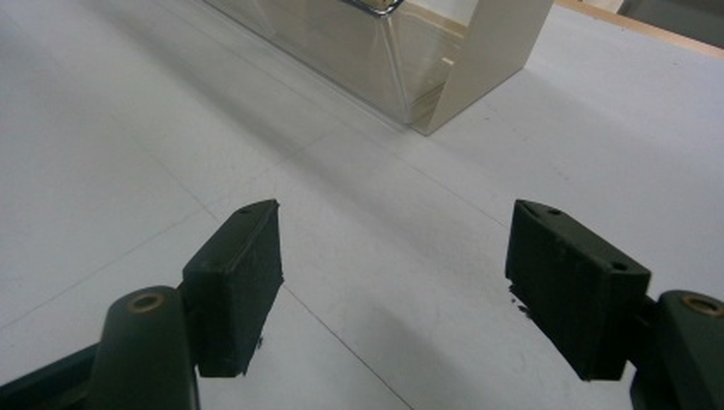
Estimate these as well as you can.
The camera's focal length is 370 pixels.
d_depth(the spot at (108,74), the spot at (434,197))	43 millimetres
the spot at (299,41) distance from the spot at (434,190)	134 millimetres
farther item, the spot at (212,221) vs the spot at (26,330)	The spot at (212,221)
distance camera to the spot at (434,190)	188 millimetres
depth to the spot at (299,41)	239 millimetres
